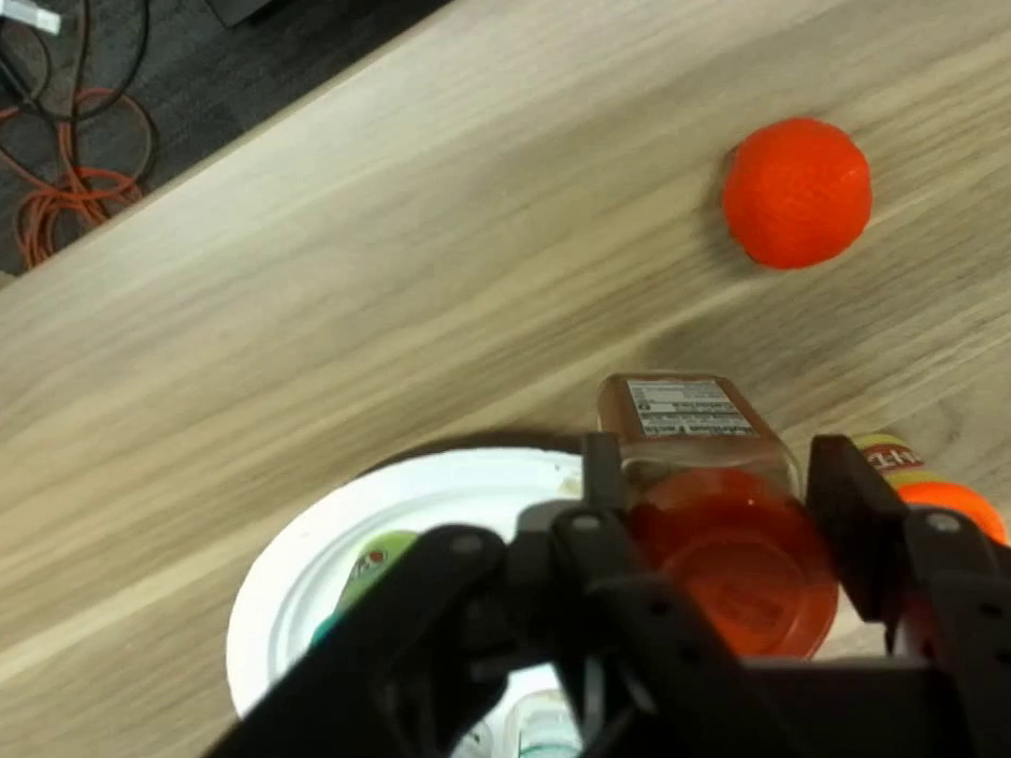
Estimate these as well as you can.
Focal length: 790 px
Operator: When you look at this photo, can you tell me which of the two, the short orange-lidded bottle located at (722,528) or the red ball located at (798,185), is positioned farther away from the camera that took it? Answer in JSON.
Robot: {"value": "red ball"}
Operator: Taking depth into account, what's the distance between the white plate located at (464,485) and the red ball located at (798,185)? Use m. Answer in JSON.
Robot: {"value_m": 0.154}
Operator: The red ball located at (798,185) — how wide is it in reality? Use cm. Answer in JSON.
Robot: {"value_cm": 4.3}
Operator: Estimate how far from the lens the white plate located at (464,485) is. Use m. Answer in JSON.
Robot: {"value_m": 0.287}
